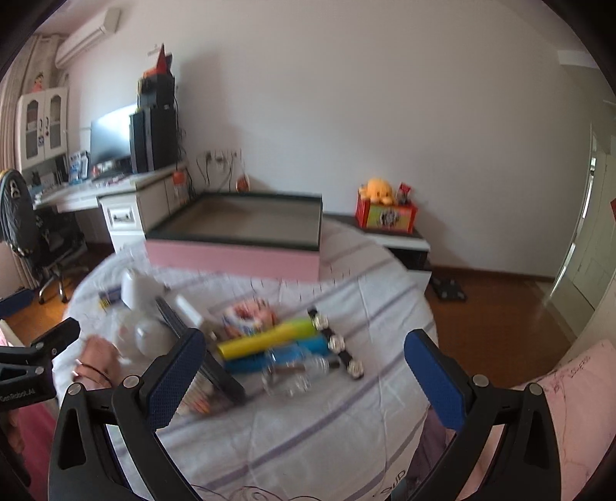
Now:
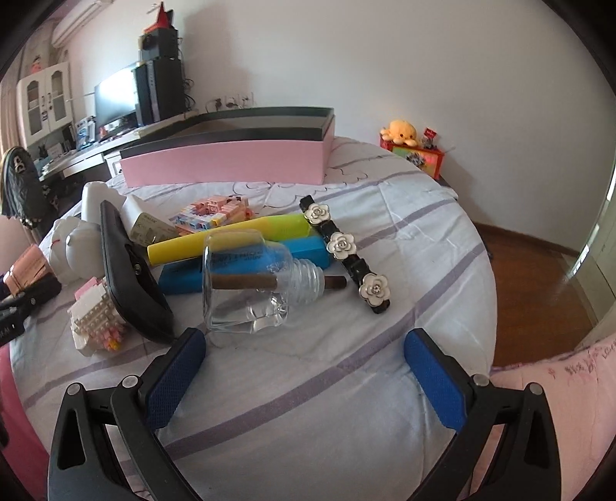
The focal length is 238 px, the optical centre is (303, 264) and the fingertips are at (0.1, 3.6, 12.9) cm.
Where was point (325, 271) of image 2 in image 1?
[327, 359]
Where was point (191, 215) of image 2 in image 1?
[235, 317]
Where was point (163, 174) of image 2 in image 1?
[187, 261]
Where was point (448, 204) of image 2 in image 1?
[409, 293]
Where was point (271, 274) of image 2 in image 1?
[300, 364]
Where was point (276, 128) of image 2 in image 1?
[285, 242]
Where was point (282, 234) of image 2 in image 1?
[300, 335]
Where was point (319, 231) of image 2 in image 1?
[322, 332]
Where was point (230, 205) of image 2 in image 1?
[261, 312]
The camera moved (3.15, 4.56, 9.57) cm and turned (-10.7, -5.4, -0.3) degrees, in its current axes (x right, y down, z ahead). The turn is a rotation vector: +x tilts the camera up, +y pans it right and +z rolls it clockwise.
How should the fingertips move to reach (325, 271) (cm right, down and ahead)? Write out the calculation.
In image 1: (327, 359)
Lens distortion: too large to triangulate
Depth ≈ 13.7 cm
Right of the camera = (x - centre x) · depth / focal length = (325 - 303) · 13.7 / 238 = 1.3 cm
Down from the camera = (y - centre y) · depth / focal length = (271 - 264) · 13.7 / 238 = 0.4 cm
Offset = (right, down, depth) - fingertips = (1.3, 0.4, 13.7) - (0.1, 3.6, 12.9) = (1.2, -3.2, 0.8) cm
Would the fingertips close on that exact spot? no
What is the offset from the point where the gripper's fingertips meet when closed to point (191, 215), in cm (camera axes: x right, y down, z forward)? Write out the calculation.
In image 1: (235, 317)
Lens distortion: too large to triangulate
Depth ≈ 15.6 cm
Right of the camera ≈ -8.1 cm
Down from the camera ≈ -3.5 cm
Offset = (right, down, depth) - fingertips = (-8.1, -3.5, 15.6) - (0.1, 3.6, 12.9) = (-8.2, -7.1, 2.7) cm
Would the fingertips close on that exact spot? no
